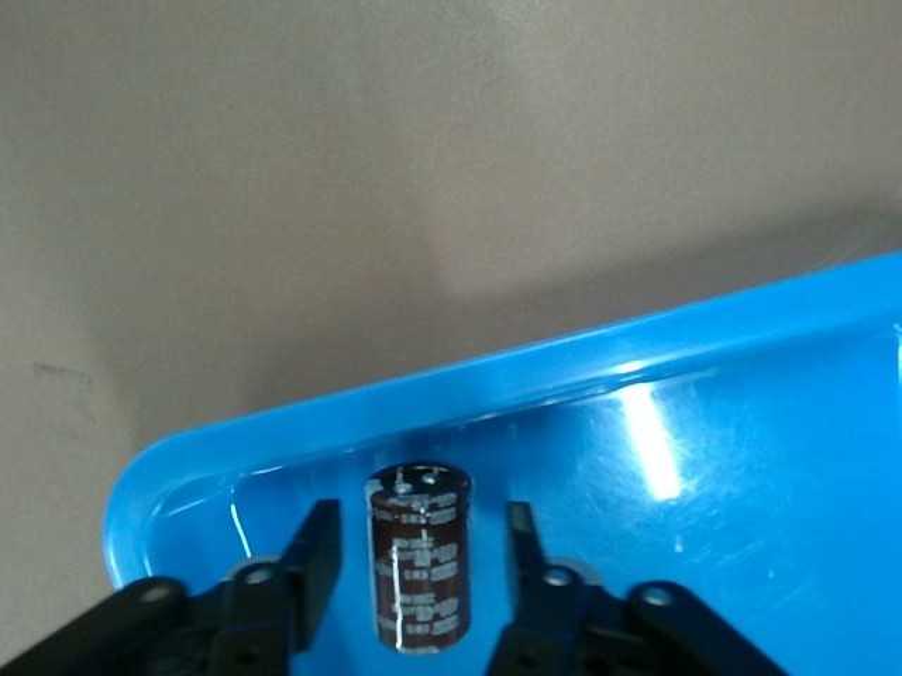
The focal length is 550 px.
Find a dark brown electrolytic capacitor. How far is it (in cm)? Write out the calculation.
Location: (417, 559)
Endpoints: (372, 558), (467, 558)
Size in the image = 467 - 372 = 95 px
Real size ≈ 2.5 cm
Depth = focal length · real size / size in the image = 550 · 2.5 / 95 = 14.5 cm
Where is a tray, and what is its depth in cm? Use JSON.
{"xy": [733, 465], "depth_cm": 15.7}
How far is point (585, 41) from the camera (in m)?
0.15
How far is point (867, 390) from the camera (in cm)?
15.0
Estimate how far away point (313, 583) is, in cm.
13.0
